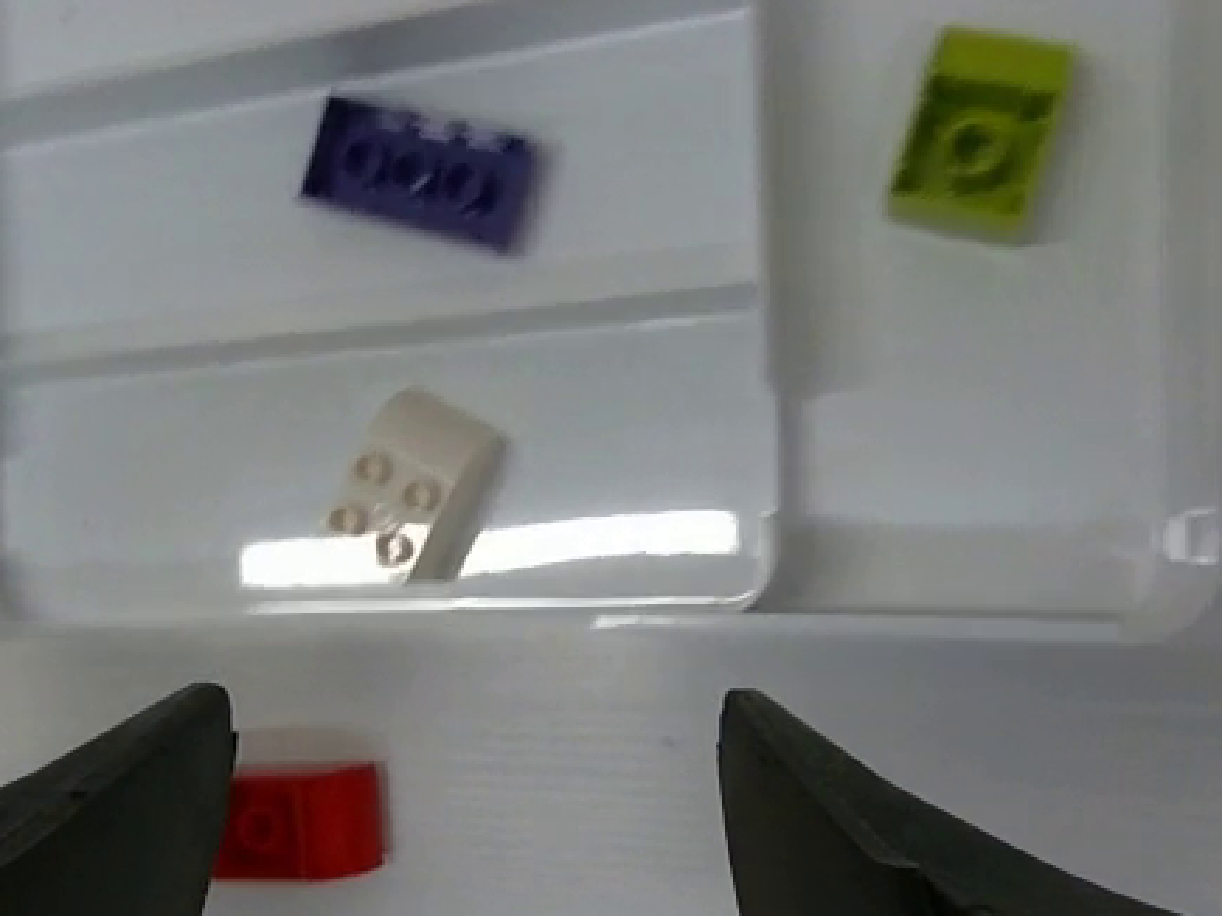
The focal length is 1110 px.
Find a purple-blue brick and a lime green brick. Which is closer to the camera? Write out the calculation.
Purple-blue brick: at (391, 164), depth ≈ 31.1 cm
Lime green brick: at (998, 88), depth ≈ 25.3 cm
Compare the depths: 25.3 < 31.1
Answer: lime green brick
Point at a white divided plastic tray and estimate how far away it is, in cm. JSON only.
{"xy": [23, 352], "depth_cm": 36.6}
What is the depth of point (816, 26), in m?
0.284
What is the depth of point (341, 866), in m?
0.319
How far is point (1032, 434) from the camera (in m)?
0.271
